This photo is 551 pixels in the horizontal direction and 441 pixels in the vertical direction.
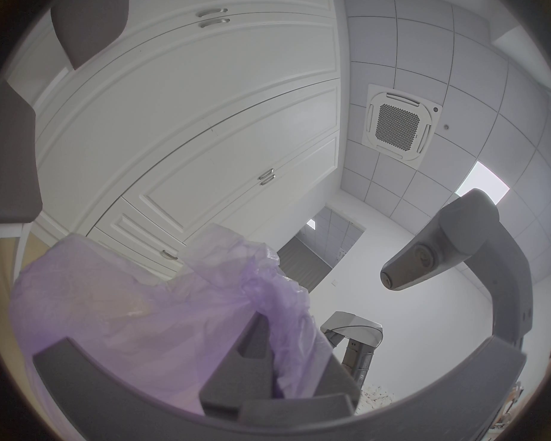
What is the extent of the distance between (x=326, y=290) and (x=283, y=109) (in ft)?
7.77

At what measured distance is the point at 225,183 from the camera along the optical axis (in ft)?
2.42

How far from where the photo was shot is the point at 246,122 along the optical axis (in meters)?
0.61

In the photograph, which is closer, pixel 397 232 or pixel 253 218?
pixel 253 218

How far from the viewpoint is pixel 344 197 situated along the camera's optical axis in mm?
2971

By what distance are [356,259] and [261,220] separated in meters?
1.97

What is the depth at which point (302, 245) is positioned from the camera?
22.574 feet

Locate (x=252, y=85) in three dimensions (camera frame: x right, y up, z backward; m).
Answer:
(-0.098, 0.562, -0.514)

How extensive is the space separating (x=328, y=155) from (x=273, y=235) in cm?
156.0

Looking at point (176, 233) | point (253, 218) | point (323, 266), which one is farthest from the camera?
point (323, 266)

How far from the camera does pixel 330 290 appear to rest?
219.1 cm

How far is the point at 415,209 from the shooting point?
6.139 ft

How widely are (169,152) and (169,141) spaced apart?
40 mm

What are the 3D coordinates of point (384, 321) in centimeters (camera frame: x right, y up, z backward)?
(157.4, -146.9, -169.2)

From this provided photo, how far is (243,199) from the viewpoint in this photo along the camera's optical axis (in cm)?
87.6

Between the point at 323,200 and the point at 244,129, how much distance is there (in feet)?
8.20

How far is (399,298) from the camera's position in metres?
1.77

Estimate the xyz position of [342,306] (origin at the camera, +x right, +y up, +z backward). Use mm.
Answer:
(1000, -1285, -2014)

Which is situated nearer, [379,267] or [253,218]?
[253,218]

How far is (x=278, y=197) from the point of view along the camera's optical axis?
1.07m

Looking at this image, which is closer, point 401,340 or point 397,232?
point 401,340

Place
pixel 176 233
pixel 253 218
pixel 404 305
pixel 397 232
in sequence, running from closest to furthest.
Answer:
pixel 176 233 < pixel 253 218 < pixel 404 305 < pixel 397 232

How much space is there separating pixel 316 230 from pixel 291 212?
334.1cm
